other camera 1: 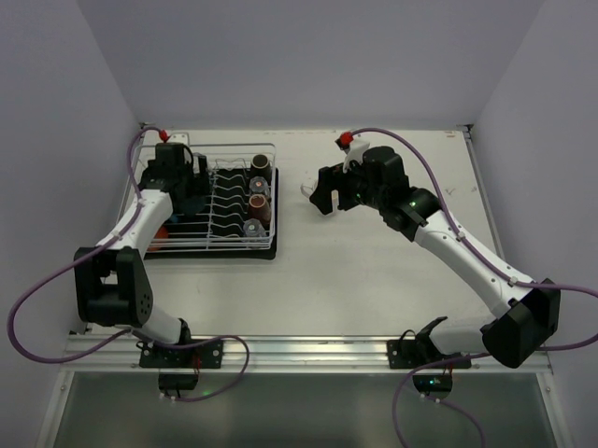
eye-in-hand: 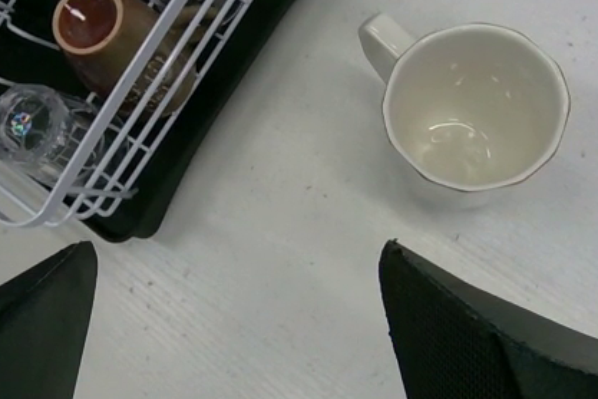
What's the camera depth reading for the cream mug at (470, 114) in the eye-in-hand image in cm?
33.8 centimetres

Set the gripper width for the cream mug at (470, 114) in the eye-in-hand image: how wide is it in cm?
8.1 centimetres

